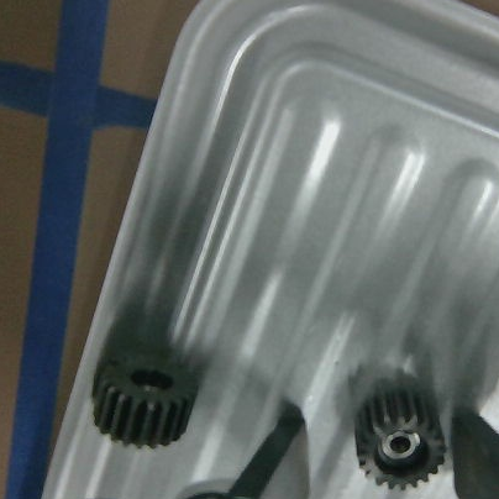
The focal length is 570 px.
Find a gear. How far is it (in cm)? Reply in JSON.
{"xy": [400, 446], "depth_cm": 14.1}
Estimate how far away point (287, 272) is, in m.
0.136
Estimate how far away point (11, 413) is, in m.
0.149
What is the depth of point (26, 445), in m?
0.151
